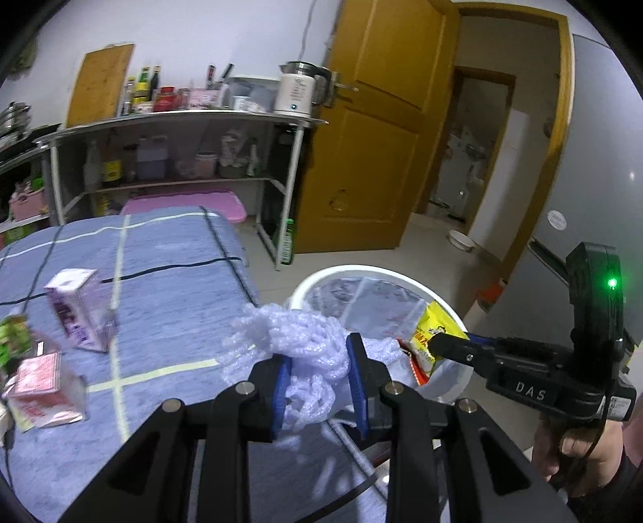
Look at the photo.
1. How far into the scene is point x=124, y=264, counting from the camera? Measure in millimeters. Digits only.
263
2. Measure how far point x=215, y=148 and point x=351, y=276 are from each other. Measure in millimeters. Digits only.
1135
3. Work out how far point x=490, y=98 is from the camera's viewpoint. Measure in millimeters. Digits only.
1723
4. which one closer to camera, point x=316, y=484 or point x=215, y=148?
point x=316, y=484
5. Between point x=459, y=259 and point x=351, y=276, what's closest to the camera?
point x=351, y=276
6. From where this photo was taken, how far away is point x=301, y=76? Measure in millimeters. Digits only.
690
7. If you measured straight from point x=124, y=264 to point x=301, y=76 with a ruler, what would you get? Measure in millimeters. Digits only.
862
